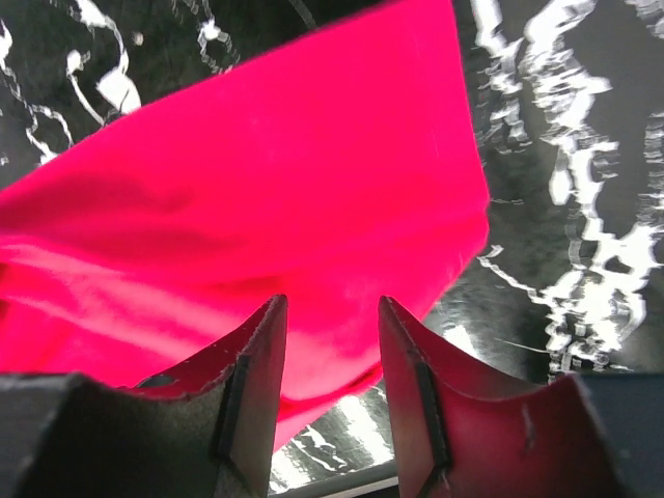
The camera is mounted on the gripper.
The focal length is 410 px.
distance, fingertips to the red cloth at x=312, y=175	6 centimeters
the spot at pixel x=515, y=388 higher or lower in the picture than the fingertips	lower
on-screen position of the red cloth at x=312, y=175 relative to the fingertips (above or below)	above
